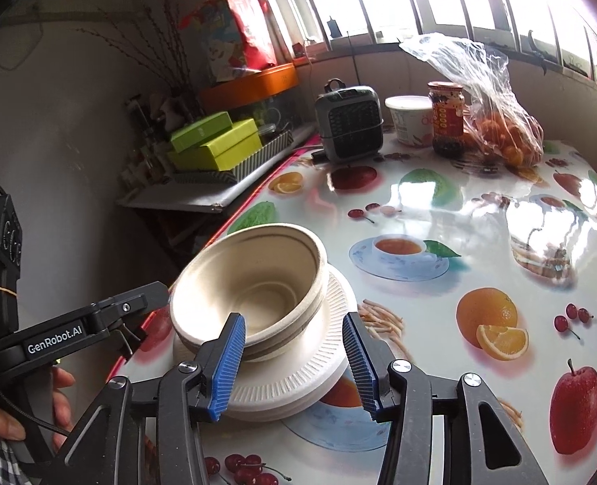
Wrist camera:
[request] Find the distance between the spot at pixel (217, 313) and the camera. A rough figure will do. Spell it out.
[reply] eight inches
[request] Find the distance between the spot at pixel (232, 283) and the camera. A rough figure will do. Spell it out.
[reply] nine inches
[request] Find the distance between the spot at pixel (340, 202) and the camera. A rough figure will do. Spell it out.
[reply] fourteen inches
